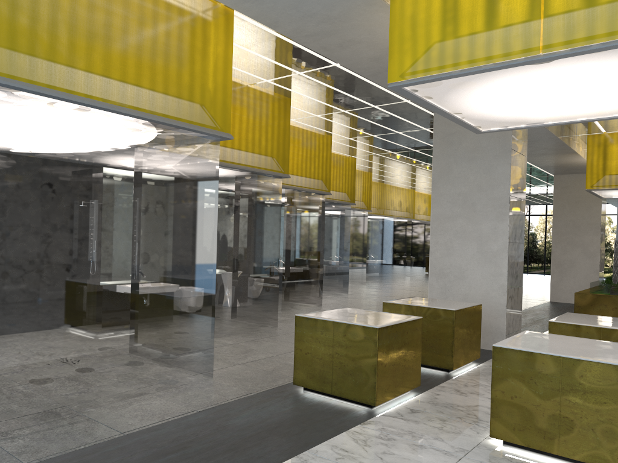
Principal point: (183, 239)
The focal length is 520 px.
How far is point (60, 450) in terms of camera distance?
5.37m

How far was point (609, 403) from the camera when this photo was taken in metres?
5.11

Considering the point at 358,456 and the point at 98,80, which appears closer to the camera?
the point at 358,456

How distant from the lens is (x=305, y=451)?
5.52m

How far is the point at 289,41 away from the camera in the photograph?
947cm

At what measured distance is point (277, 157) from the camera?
12.9m

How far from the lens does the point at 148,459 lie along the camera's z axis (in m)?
5.21

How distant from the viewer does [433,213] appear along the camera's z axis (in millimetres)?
12125

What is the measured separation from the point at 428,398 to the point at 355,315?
1.57m

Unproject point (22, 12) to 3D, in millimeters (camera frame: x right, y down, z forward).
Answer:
(-1787, -2525, 5739)

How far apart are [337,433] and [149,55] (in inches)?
213

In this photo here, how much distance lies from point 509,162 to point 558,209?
13851 millimetres

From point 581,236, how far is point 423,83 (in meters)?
20.4

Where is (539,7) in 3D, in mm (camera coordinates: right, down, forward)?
(3515, -2286, 5074)

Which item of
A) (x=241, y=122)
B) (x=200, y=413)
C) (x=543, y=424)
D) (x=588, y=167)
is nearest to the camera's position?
(x=543, y=424)

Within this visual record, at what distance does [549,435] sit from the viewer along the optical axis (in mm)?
5454

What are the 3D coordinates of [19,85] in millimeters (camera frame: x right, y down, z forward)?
(-1809, -1698, 5694)

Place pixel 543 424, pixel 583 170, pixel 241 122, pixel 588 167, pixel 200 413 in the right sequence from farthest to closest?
pixel 583 170 → pixel 588 167 → pixel 241 122 → pixel 200 413 → pixel 543 424

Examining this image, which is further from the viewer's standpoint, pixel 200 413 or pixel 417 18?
pixel 200 413

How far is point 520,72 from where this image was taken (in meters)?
5.54

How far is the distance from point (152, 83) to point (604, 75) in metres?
5.20

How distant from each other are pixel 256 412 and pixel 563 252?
69.3 ft

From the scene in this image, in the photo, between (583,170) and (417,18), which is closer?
(417,18)
